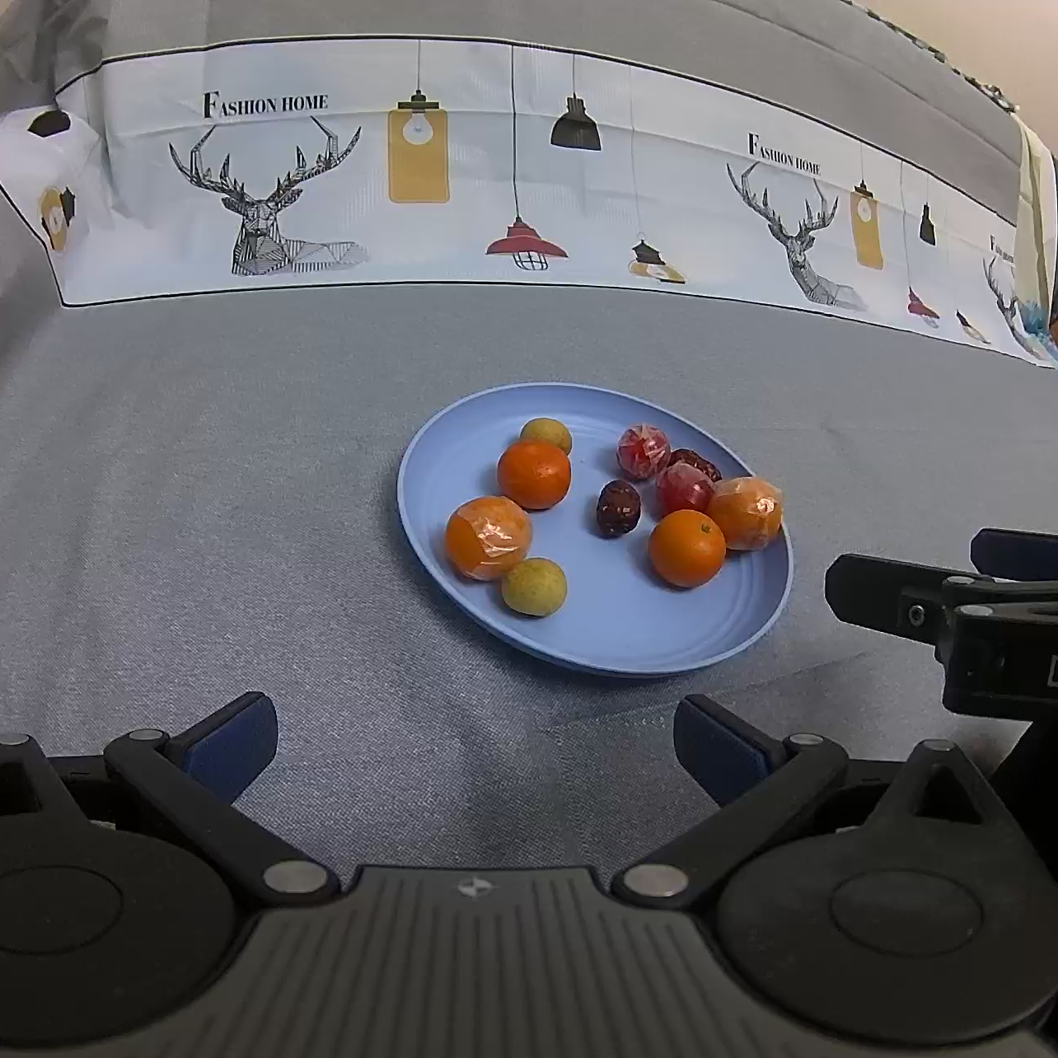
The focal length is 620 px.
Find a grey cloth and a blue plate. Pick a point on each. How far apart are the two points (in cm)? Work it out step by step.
Grey cloth: at (168, 495), depth ≈ 29.5 cm
Blue plate: at (613, 643), depth ≈ 26.4 cm
Offset across the image ≈ 23.5 cm
Depth offset = 29.5 − 26.4 = 3.1 cm
Distance = √(offset across the image² + depth offset²) = √(23.5² + 3.1²) = 23.7 cm
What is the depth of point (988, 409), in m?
0.530
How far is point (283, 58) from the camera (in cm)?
44.4
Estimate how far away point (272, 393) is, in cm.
36.6
